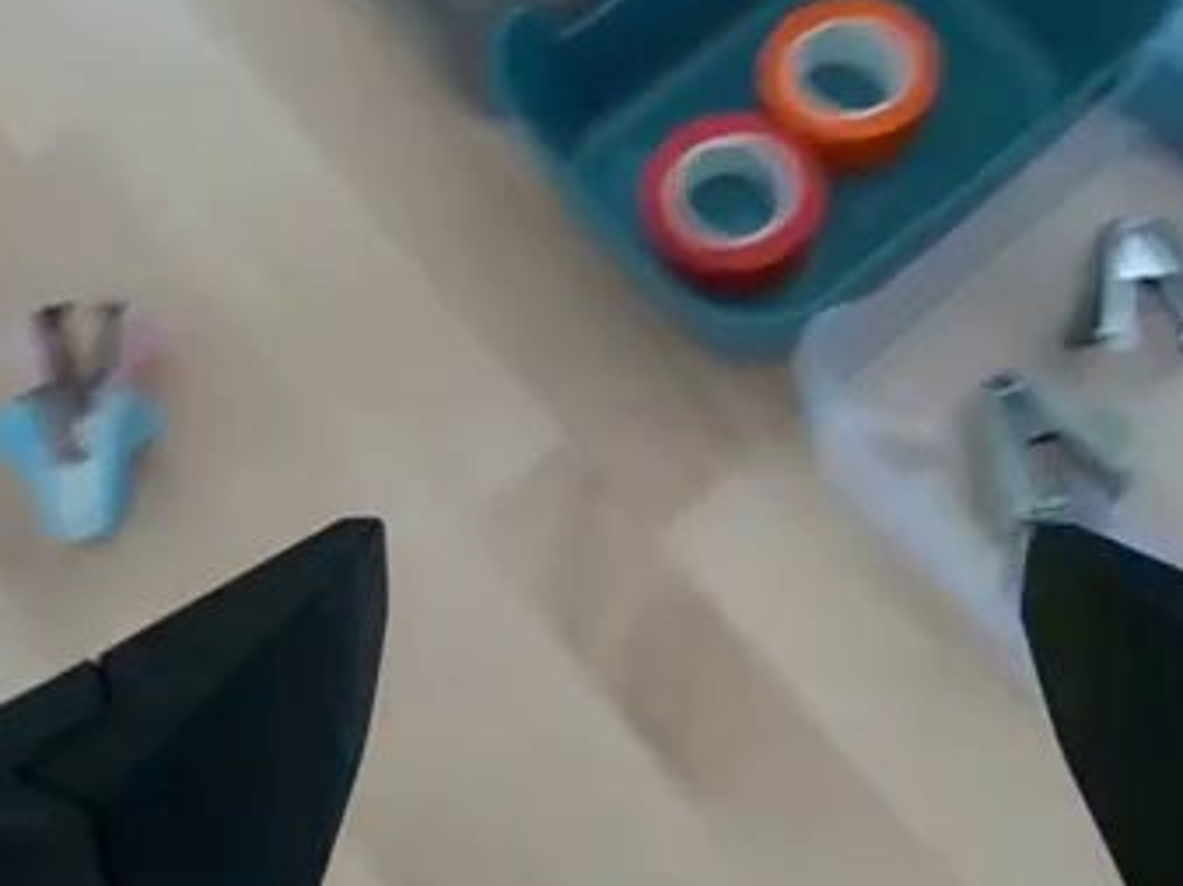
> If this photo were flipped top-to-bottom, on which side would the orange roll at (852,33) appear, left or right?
right
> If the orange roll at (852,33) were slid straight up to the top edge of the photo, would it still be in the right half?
yes
